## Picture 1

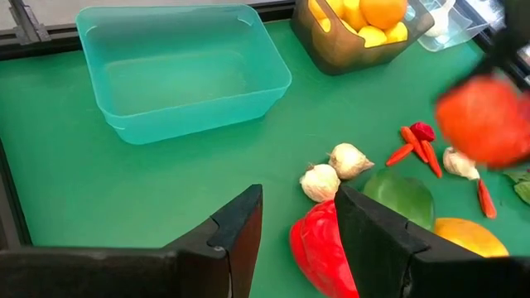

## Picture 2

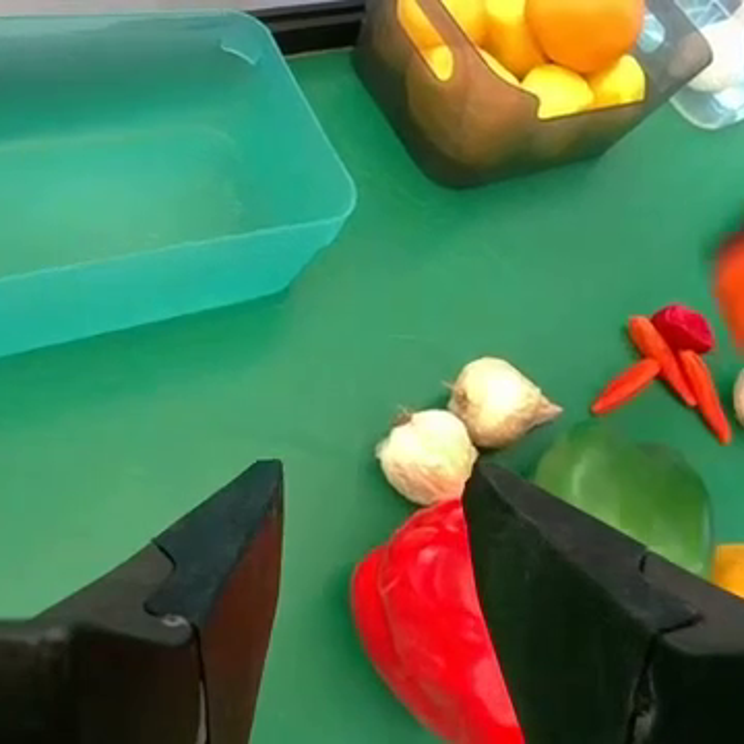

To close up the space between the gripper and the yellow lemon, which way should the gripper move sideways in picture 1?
right
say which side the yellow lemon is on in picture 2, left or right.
right
